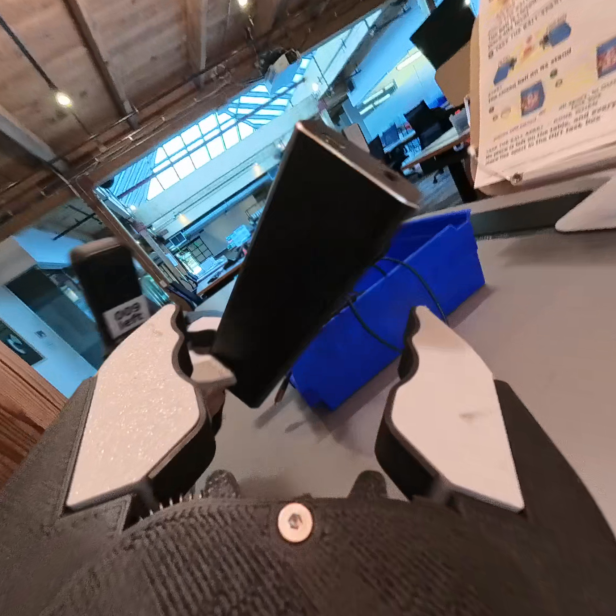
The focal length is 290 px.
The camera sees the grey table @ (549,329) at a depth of 282 millimeters.
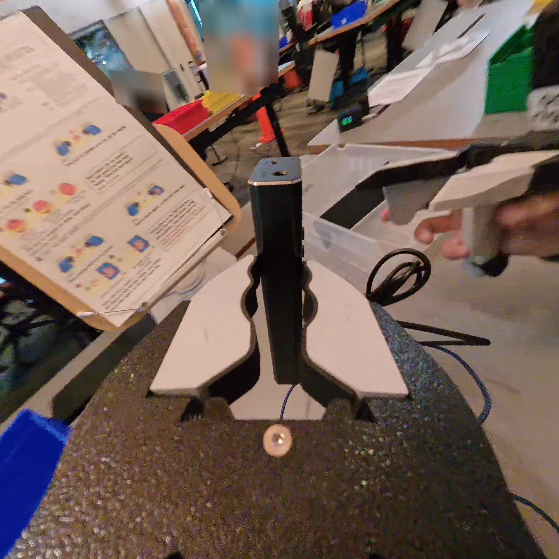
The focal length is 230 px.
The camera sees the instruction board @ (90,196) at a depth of 379 millimeters.
